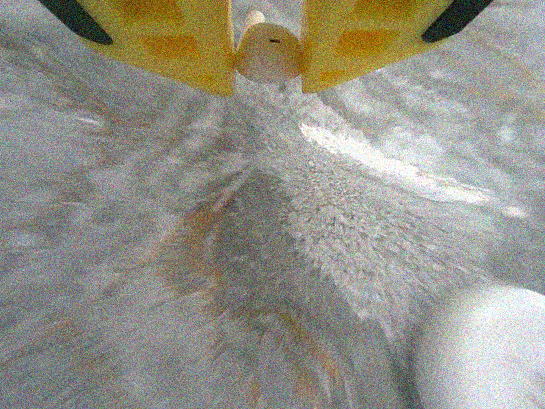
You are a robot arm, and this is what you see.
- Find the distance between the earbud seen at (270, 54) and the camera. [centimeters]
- 8 centimetres
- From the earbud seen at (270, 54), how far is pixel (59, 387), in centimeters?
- 11 centimetres
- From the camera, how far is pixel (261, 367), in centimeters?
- 10 centimetres
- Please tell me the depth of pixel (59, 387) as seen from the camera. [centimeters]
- 10 centimetres
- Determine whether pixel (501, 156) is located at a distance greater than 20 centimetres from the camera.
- No
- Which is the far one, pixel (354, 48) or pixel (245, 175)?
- Pixel (245, 175)
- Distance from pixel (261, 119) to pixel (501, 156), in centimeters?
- 9 centimetres
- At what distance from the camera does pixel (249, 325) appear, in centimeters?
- 10 centimetres
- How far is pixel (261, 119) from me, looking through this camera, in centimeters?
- 13 centimetres
